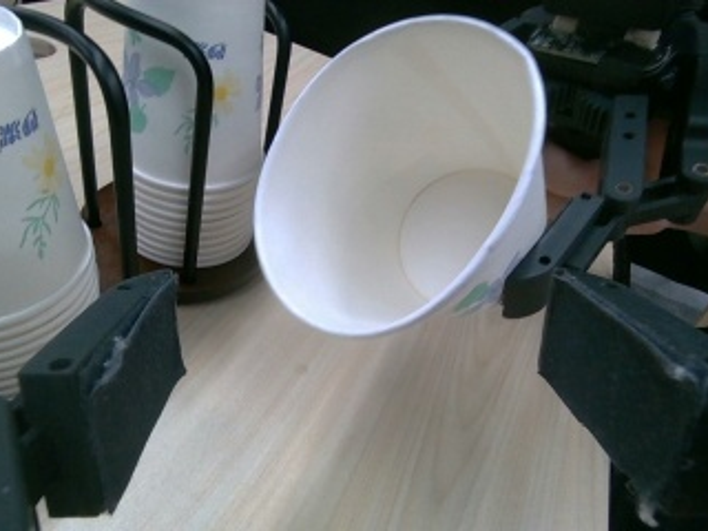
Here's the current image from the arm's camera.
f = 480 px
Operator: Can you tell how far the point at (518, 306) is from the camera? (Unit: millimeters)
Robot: 148 mm
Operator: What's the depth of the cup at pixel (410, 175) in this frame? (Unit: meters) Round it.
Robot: 0.16 m
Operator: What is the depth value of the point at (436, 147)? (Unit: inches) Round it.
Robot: 6 in
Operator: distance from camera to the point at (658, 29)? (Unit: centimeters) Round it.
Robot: 17 cm
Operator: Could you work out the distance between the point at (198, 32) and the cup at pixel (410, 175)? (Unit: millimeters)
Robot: 97 mm
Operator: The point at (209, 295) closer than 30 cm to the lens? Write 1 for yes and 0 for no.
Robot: 1
